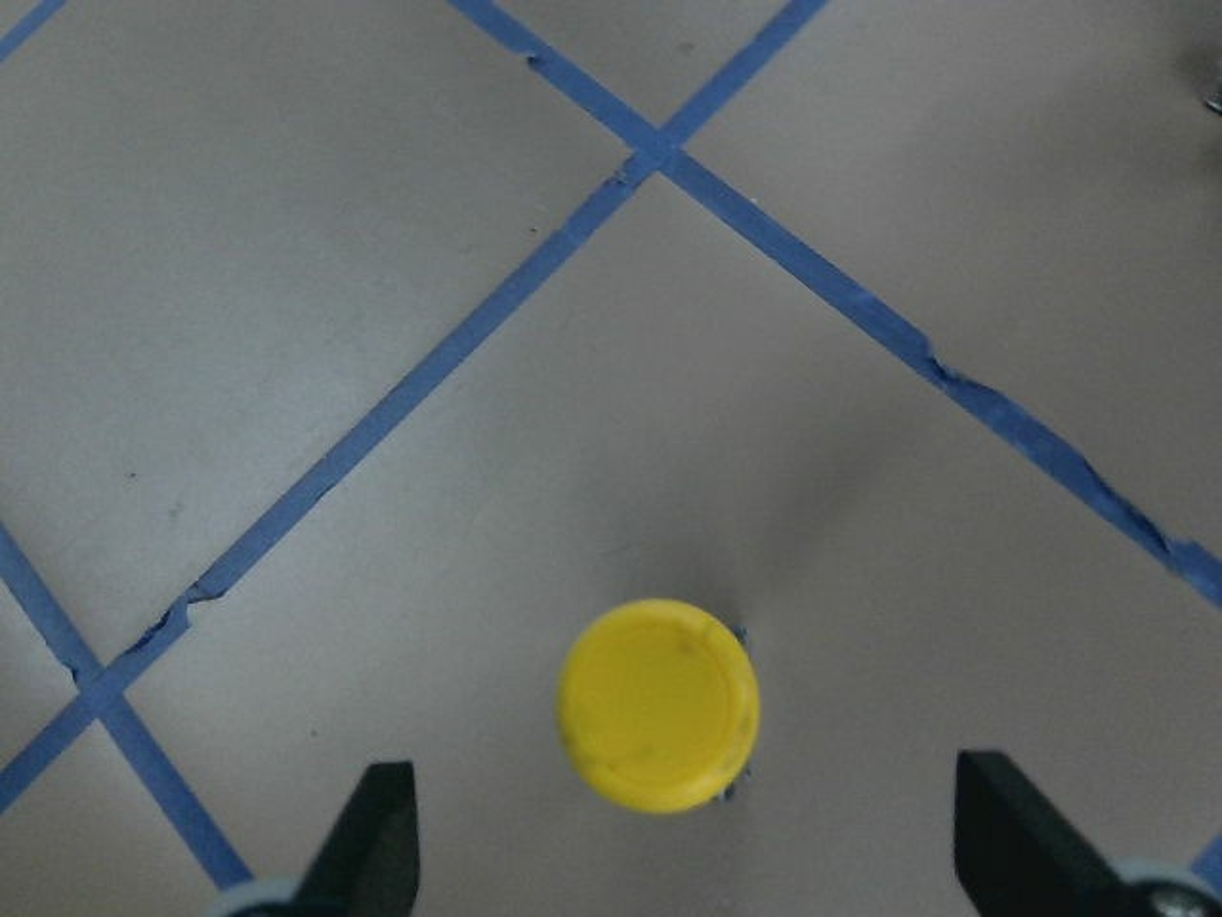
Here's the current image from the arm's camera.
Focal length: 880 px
Input: Quick one: is the yellow cap under 8 centimeters wide? (Y/N)
Output: Y
Input: Give me the range from the camera to the yellow cap. (Unit: cm)
Output: 16.3 centimeters
